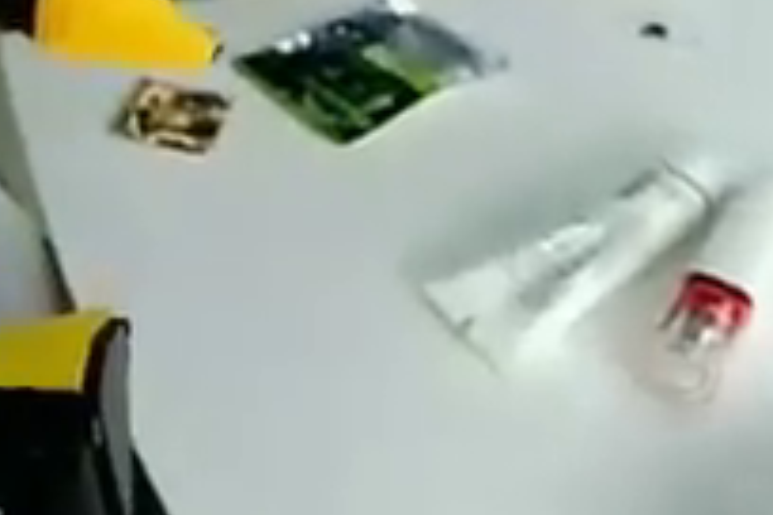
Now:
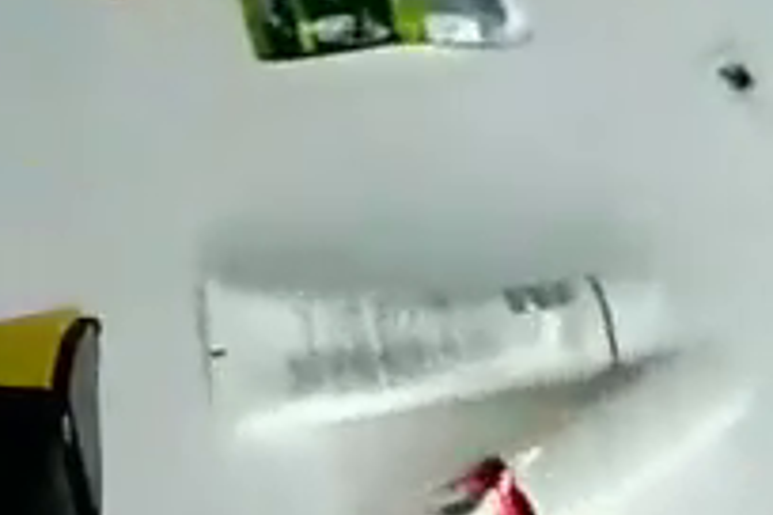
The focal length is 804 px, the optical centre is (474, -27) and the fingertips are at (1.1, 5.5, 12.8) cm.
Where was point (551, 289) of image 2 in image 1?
[641, 178]
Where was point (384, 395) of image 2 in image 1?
[590, 287]
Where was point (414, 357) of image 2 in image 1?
[591, 254]
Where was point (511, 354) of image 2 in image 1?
[647, 221]
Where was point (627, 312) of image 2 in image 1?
[695, 170]
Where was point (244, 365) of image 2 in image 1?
[489, 317]
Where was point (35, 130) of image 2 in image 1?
[216, 254]
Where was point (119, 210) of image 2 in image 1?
[321, 275]
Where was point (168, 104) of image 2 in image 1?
[297, 198]
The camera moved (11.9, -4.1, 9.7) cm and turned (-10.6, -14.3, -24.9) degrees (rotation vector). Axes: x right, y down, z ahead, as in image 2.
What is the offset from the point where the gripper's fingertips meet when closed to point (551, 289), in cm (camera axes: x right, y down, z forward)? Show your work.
Same point in image 1: (641, 178)
Lens distortion: large, but it has little effect on this depth
Without the rotation = (641, 178) rotated by (10.6, 14.3, 24.9) degrees = (772, 134)
Disparity in x = 772 - 551 = 221 px
Pixels from centre = 772 - 474 = 298 px
Depth = (focal length · move right - pixels from centre · move ahead) / disparity = (804 · 11.9 - 298 · 9.7) / 221 = (9567.6 - 2890.6) / 221 = 6677 / 221 = 30.2 cm
Right of the camera ≈ 3.1 cm
Down from the camera ≈ 12.6 cm
Offset = (right, down, depth) - fingertips = (3.1, 12.6, 30.2) - (1.1, 5.5, 12.8) = (2.0, 7.1, 17.4) cm
Between the fingers? no
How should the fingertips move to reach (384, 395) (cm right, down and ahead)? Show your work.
Same point in image 1: (590, 287)
Lens distortion: large, but it has little effect on this depth
Without the rotation = (590, 287) rotated by (10.6, 14.3, 24.9) degrees = (673, 201)
Disparity in x = 673 - 384 = 289 px
Pixels from centre = 673 - 474 = 199 px
Depth = (focal length · move right - pixels from centre · move ahead) / disparity = (804 · 11.9 - 199 · 9.7) / 289 = (9567.6 - 1930.3) / 289 = 7637.3 / 289 = 26.4 cm
Right of the camera ≈ -3.3 cm
Down from the camera ≈ 15.5 cm
Offset = (right, down, depth) - fingertips = (-3.3, 15.5, 26.4) - (1.1, 5.5, 12.8) = (-4.4, 10.0, 13.6) cm
Between the fingers? no
